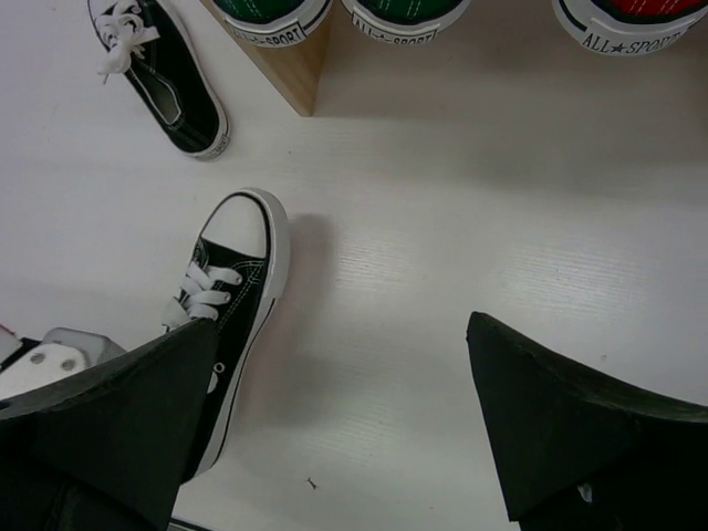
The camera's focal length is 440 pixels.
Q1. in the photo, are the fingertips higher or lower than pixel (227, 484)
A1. higher

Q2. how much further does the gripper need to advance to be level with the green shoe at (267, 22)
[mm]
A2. ~142 mm

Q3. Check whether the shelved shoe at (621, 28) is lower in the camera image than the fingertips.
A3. no

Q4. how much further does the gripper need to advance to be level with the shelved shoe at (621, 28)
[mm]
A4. ~99 mm

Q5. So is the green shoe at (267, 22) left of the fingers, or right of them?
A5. left

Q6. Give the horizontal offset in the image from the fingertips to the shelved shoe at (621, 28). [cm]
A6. 11.0 cm to the right

